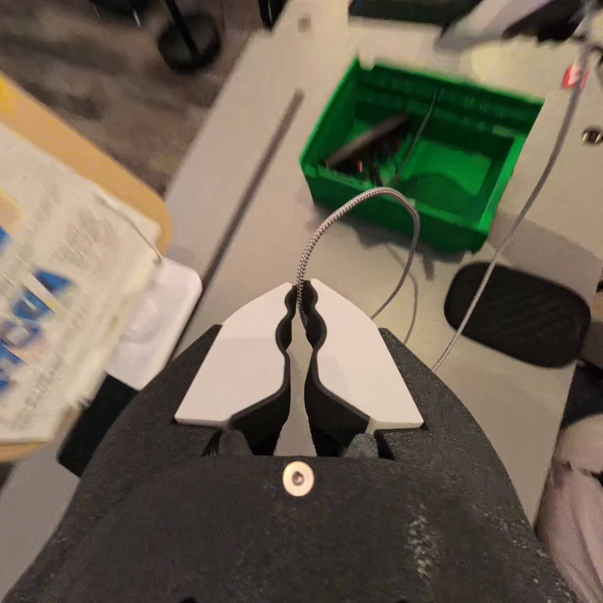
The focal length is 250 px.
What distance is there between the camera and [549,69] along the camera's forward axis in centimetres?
49.7

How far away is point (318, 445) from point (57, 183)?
0.453 metres

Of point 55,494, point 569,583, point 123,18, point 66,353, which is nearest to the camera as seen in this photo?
point 66,353

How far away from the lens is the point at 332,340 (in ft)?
0.290

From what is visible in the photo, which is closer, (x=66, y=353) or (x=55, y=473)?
(x=66, y=353)

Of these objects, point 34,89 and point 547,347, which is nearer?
point 547,347

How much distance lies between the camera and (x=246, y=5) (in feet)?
5.153

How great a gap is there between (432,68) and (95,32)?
8.042ft

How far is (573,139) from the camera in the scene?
0.434 meters

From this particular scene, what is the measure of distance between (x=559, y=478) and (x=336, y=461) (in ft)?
1.902

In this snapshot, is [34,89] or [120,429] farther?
[34,89]

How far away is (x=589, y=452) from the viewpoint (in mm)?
385

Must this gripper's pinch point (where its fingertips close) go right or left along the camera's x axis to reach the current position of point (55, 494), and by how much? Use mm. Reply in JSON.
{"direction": "left", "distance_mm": 414}

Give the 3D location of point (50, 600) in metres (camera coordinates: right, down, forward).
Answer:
(-0.036, 0.042, 0.036)

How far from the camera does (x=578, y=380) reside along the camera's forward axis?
479 mm

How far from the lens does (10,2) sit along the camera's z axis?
6.288ft

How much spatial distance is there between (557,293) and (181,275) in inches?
24.10

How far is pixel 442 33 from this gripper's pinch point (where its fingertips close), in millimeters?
250

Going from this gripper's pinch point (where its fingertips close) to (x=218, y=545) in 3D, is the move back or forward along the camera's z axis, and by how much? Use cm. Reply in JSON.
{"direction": "back", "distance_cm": 10.3}

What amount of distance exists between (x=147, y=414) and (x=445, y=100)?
54.8cm

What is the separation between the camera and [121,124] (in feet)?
5.017

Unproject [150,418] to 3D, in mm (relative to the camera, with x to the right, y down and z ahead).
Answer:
(-38, 29, 63)

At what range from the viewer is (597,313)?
1011 mm

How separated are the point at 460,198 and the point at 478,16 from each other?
0.290 meters

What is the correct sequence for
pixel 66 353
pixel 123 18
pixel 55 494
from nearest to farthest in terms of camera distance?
pixel 66 353 → pixel 55 494 → pixel 123 18

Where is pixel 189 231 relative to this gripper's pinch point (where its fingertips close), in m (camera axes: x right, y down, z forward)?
(-0.219, -0.128, 0.352)

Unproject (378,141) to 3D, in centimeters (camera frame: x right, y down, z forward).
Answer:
(13.3, -27.8, 44.0)
